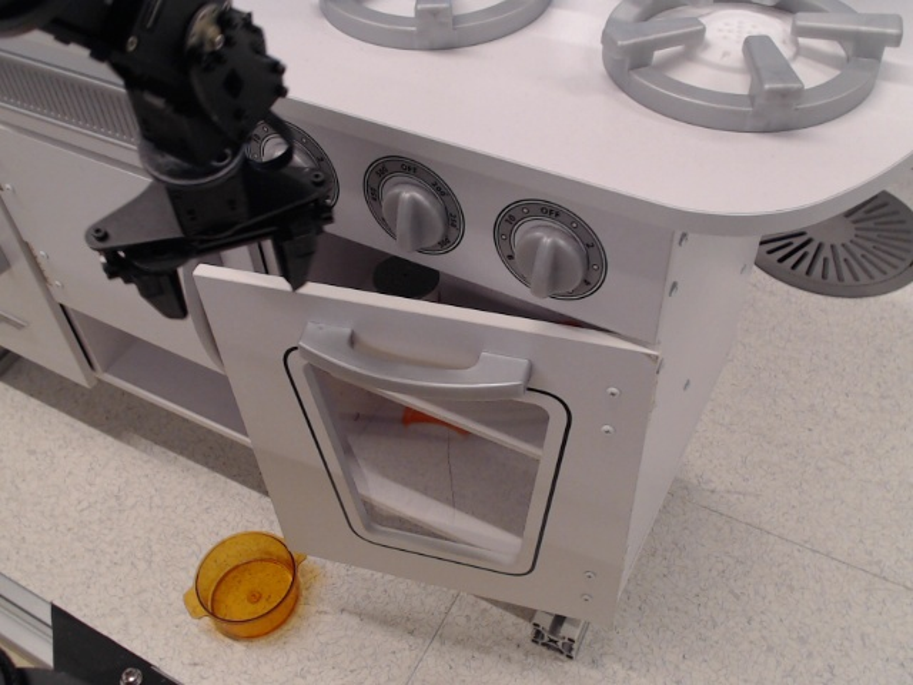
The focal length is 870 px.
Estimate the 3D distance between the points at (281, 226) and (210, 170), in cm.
6.9
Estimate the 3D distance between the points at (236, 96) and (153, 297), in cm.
12.3
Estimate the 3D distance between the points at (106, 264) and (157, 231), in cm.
3.1
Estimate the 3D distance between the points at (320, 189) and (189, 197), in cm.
6.0
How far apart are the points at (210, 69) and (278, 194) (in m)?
0.103
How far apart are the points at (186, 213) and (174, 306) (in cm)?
6.7
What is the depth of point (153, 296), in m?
0.382
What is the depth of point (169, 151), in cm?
31.7
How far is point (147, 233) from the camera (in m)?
0.357
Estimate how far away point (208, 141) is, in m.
0.308
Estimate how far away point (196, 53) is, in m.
0.259
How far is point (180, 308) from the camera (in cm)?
40.2
